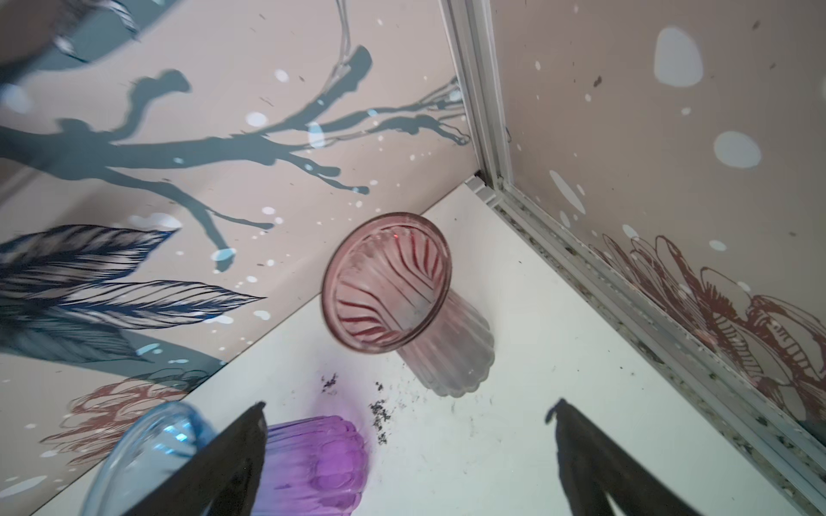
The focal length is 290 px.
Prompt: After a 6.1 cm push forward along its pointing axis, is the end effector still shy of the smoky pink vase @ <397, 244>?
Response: yes

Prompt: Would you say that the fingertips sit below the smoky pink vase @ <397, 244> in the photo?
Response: yes

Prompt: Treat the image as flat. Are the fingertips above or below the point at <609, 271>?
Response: below

